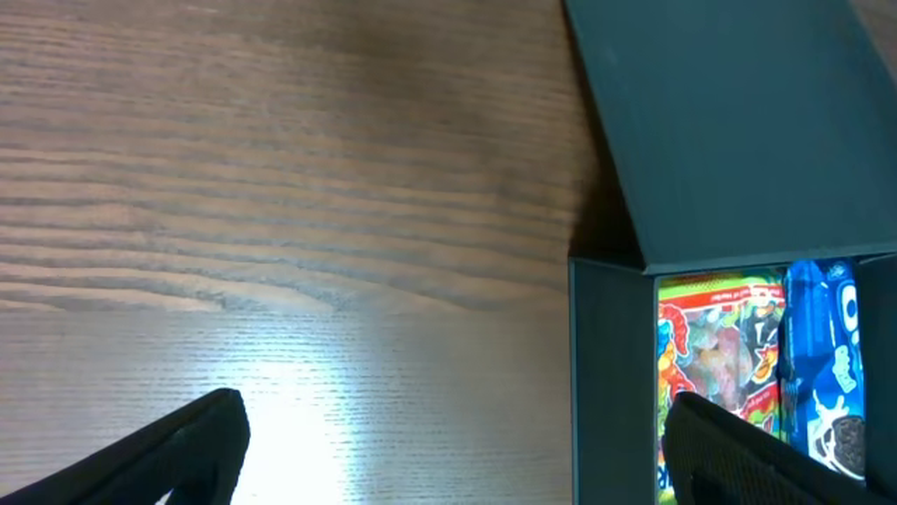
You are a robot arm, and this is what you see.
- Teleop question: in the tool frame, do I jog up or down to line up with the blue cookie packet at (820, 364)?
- down
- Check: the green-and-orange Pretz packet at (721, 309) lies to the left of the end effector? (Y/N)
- N
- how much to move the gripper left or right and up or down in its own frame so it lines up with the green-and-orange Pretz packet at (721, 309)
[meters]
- right: 0.162 meters, down: 0.078 meters
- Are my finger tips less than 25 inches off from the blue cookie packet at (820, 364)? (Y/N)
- Y
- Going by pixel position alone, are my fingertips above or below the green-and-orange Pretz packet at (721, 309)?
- below
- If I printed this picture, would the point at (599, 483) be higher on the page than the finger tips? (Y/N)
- N
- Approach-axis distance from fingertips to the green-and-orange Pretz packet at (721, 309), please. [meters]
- 0.160 meters
